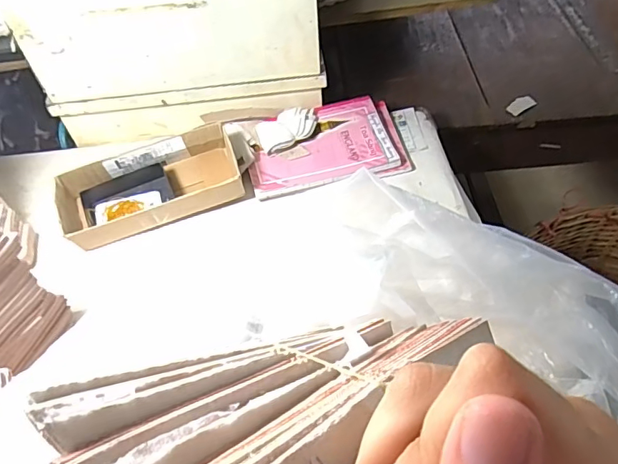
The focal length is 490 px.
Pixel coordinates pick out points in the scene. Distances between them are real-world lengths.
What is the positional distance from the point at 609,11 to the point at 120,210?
1270 mm

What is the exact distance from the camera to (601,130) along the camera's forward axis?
1.06 metres

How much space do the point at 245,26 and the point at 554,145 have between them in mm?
715

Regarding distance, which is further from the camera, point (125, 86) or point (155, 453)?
point (125, 86)

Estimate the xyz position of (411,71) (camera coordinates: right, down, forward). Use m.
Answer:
(0.233, -0.365, 1.127)

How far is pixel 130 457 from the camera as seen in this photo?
0.15 m

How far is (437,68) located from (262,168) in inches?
21.01

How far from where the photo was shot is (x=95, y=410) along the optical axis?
0.525 ft

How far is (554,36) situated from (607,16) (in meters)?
0.18

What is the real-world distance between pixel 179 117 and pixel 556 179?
1483 mm

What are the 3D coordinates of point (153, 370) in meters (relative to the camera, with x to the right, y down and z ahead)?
(-0.061, 0.054, 0.194)

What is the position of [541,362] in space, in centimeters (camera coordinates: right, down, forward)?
(14.0, 7.9, 29.4)

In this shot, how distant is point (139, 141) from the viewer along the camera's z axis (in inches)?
36.64

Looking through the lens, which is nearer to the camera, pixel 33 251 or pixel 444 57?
pixel 33 251

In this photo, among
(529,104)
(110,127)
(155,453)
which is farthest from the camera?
(529,104)

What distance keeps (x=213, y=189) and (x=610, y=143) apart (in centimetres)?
88.4

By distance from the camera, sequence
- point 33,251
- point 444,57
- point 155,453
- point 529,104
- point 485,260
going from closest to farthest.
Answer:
point 155,453
point 485,260
point 33,251
point 529,104
point 444,57

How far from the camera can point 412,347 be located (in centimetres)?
21.7

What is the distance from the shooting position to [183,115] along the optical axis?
0.90 meters

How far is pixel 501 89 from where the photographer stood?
3.491 feet

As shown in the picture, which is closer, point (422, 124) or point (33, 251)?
point (33, 251)

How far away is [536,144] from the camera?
1.06 m

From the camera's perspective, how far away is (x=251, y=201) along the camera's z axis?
0.83 meters
